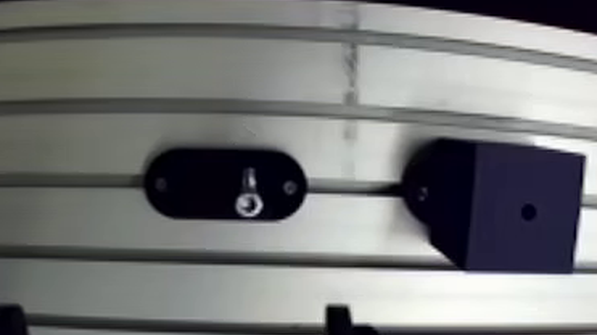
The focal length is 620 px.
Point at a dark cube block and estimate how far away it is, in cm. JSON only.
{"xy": [494, 192], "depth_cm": 33.9}
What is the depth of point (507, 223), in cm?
34.4
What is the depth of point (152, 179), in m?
0.388
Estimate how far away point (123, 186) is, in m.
0.403
